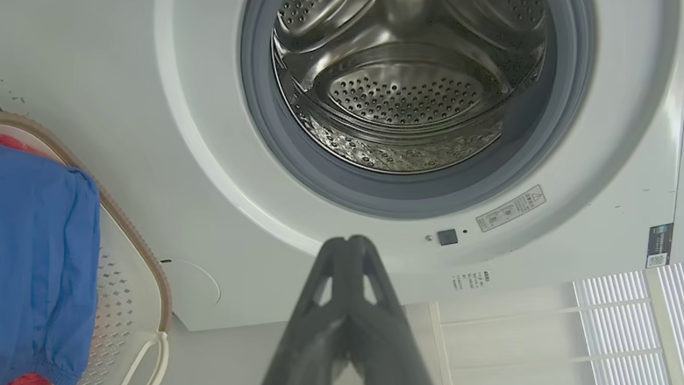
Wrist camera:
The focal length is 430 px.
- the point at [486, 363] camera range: 1987 mm
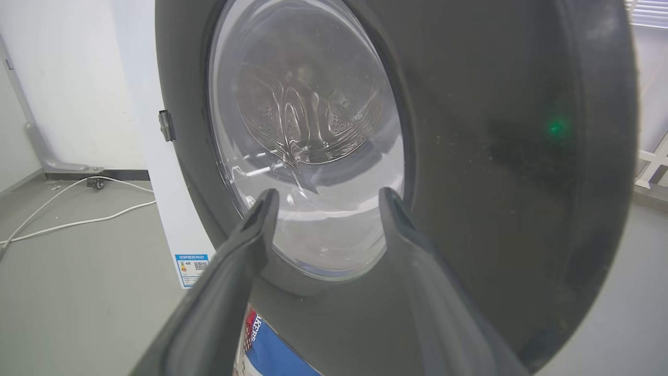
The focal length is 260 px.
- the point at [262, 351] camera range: 433 mm
